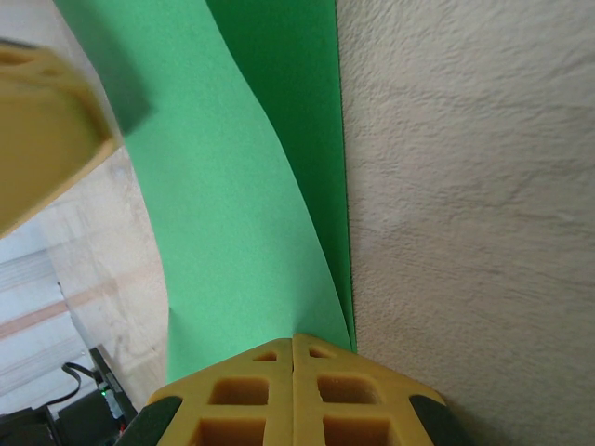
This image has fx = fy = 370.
The depth at the surface at (540,30) is 36 mm.
Relative to the camera, the surface at (86,164) sits at a depth of 80 mm.
Comparing how far the surface at (432,334) and the surface at (98,352) are from the camera, the nearer is the surface at (432,334).
Looking through the camera, the surface at (39,309) is about 667 mm away.
